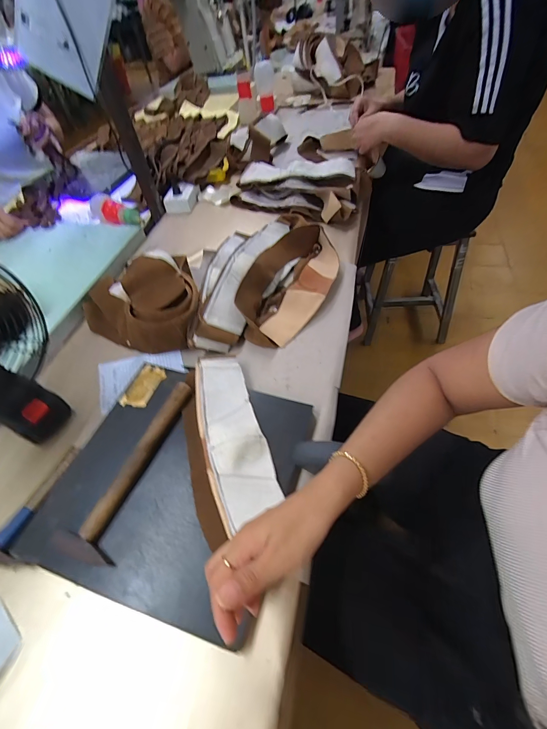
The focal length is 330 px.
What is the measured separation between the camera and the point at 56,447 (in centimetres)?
52.3

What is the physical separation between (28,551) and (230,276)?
19.98 inches

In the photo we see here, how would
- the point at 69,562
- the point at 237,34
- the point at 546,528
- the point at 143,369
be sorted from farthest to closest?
the point at 237,34 → the point at 143,369 → the point at 69,562 → the point at 546,528

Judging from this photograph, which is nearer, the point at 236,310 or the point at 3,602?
the point at 3,602

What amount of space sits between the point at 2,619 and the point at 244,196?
93.2 cm

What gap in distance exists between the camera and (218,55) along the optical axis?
5.504 ft

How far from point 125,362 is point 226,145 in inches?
31.15

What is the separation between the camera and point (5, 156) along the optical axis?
0.949m

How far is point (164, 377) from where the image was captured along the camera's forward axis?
1.818 feet

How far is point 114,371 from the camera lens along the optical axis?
594mm

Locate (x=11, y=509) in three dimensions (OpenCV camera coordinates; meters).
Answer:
(-0.369, 0.204, 0.469)

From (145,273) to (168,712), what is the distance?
625 mm

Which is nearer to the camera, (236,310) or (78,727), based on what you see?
(78,727)

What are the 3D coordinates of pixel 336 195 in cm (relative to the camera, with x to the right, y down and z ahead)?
(15.1, -40.7, 80.2)

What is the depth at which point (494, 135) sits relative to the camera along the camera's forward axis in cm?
82.8

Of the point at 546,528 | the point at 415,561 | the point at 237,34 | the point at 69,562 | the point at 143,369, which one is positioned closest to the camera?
the point at 546,528

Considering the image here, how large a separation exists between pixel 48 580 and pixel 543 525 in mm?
515

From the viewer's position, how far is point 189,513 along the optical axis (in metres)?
0.420

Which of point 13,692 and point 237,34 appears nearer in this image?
point 13,692

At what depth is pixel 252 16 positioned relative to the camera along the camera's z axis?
4.899 ft

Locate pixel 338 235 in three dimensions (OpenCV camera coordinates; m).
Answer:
(0.162, -0.322, 0.830)

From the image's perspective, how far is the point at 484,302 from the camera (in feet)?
5.199

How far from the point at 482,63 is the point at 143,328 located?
92.0 cm
